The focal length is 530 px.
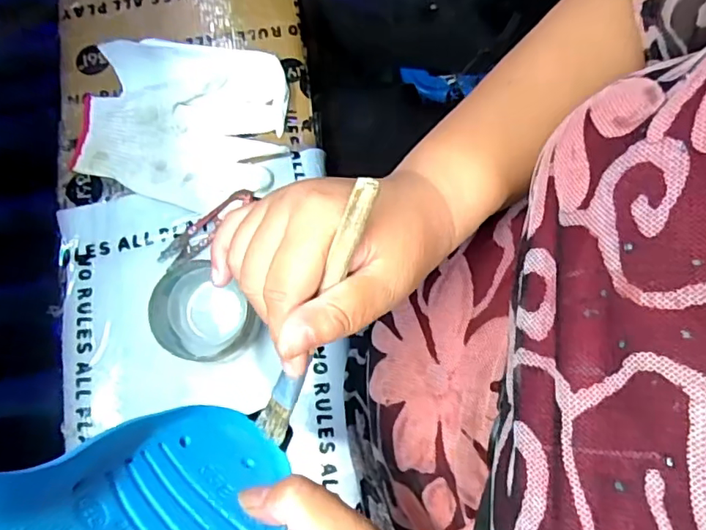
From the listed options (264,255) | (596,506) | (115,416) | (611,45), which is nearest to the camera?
(596,506)

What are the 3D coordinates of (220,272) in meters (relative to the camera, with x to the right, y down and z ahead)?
(-0.070, 0.004, 0.278)

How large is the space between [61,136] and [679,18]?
20.50 inches

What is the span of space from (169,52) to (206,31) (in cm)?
5.8

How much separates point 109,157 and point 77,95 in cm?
9.2

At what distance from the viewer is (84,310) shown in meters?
0.474

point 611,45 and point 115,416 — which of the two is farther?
point 115,416

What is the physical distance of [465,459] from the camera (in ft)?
0.933

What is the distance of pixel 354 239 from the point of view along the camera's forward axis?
8.71 inches

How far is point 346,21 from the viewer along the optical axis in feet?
2.271

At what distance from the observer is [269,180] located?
501 mm

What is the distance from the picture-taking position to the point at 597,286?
198 mm

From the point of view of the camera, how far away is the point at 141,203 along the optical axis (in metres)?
0.497

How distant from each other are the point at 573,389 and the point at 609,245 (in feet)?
0.182

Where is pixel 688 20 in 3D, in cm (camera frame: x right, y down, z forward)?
(17.0, -12.3, 26.6)

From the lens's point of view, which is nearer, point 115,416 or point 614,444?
point 614,444

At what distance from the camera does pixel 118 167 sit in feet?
1.634

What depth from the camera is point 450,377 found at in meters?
0.303

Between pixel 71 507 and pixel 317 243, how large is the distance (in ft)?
0.441

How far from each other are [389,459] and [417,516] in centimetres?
3.7

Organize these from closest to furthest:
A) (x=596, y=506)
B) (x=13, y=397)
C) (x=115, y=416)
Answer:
(x=596, y=506), (x=115, y=416), (x=13, y=397)

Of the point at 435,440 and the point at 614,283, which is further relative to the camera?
the point at 435,440

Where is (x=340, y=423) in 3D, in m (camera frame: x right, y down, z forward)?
(-0.010, 0.137, 0.456)
